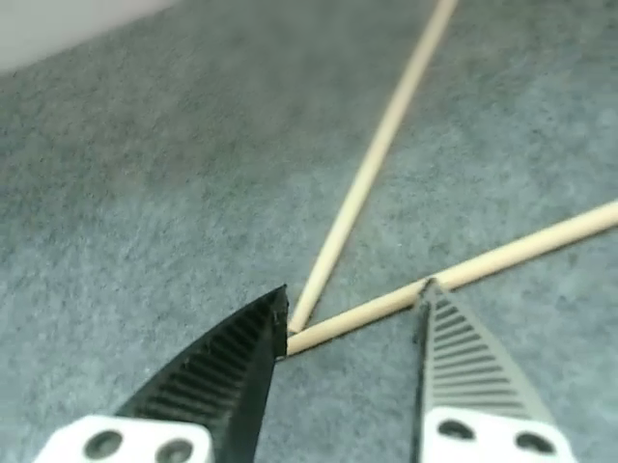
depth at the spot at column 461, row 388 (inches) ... 3
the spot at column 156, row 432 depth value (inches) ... 3
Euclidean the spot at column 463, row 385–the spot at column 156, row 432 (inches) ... 2
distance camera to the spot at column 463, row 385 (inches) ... 3
